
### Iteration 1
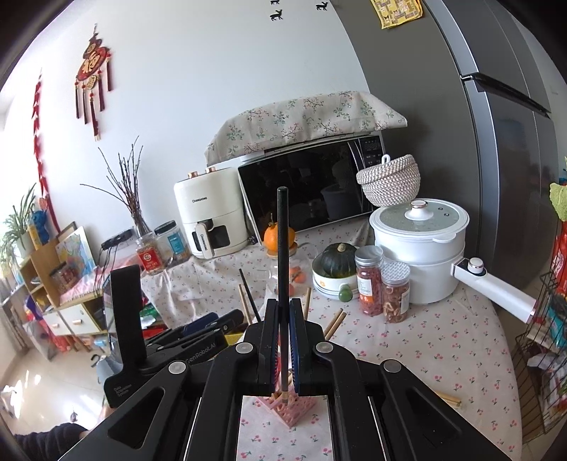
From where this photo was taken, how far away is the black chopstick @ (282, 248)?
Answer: 12.0 cm.

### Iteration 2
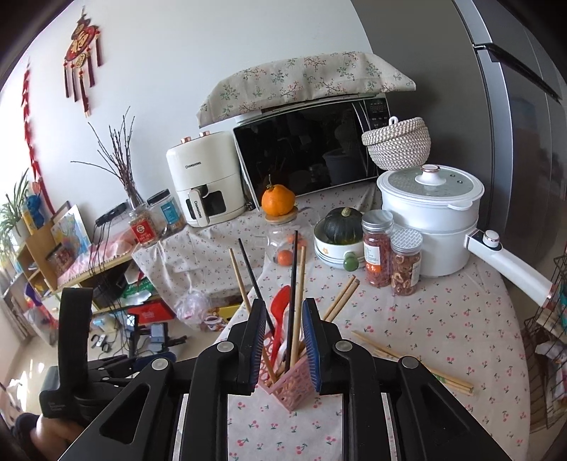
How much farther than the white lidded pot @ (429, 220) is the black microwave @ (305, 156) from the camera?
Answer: 25.2 cm.
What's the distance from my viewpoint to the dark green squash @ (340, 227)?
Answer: 46.3 cm.
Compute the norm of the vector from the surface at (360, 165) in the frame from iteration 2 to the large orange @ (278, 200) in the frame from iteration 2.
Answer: 29.1 cm.
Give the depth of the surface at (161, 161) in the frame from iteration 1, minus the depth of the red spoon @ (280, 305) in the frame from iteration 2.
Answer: 58.8 cm.
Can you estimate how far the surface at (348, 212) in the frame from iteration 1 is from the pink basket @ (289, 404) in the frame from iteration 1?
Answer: 56.9 cm.
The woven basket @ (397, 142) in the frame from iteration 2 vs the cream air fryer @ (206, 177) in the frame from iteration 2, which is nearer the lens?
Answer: The woven basket.
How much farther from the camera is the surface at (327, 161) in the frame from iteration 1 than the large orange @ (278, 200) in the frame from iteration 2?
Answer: 10.9 cm.
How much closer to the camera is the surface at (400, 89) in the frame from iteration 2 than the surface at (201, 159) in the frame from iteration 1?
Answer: 43.9 cm.
